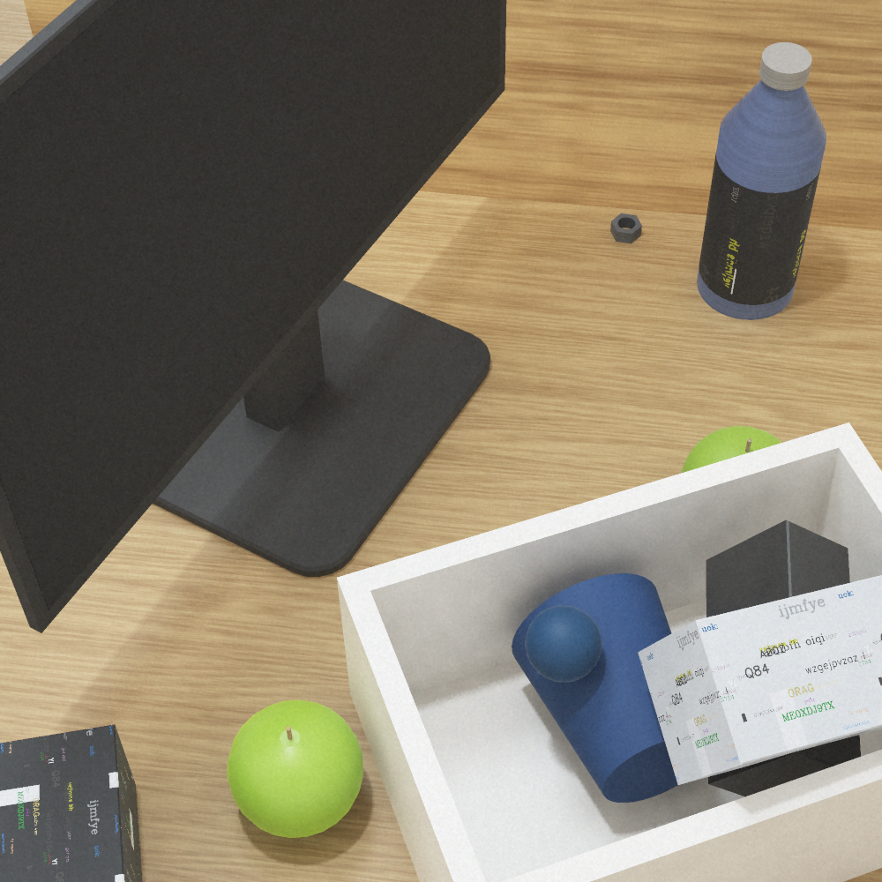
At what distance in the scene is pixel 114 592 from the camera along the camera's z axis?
1.003 meters

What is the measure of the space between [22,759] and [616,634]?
317 millimetres

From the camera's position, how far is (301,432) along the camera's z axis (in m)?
1.066

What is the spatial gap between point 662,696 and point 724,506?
0.143m

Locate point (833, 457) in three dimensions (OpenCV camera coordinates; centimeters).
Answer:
(21.8, 0.9, 91.8)

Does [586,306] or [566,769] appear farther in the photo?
[586,306]

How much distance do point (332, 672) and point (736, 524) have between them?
9.82 inches

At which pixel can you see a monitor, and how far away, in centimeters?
(221,272), 89.6 centimeters

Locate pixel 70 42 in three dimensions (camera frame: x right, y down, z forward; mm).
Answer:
(-158, -169, 702)

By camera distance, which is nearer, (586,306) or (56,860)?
(56,860)

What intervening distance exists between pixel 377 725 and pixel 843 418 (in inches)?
15.69

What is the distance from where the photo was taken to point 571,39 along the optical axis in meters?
1.223

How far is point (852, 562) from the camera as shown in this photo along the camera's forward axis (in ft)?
3.072

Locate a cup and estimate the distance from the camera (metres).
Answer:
[612, 689], 0.863 metres

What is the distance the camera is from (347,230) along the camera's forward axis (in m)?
1.015

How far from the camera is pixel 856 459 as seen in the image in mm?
907

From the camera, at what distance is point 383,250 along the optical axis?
118.2 centimetres

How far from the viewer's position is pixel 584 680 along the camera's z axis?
34.31 inches

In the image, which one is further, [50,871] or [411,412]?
[411,412]
